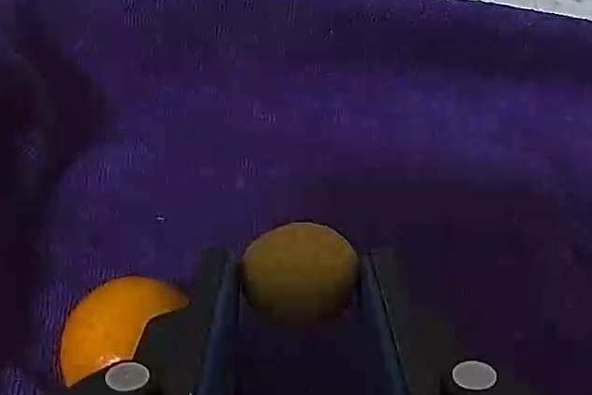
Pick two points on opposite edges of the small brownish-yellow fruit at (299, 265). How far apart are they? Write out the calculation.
Real size: about 2.2 cm
Edge pixels: (291, 223), (311, 322)
Size in pixels = sqrt((311 - 291)^2 + (322 - 223)^2) = 101 px
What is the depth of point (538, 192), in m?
0.18
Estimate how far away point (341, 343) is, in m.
0.14
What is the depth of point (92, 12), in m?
0.17
